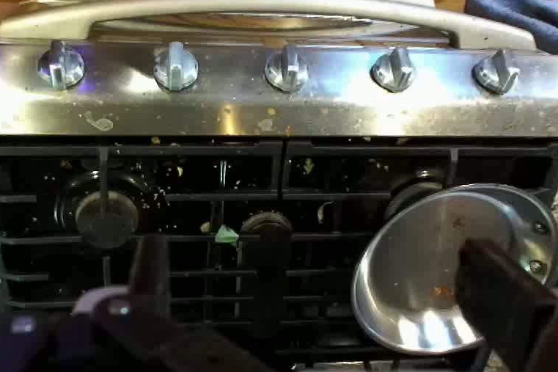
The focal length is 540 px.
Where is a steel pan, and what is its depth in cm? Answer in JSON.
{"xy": [439, 271], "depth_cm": 75.0}
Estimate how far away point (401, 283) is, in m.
0.755
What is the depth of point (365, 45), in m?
0.646
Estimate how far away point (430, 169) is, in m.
0.698
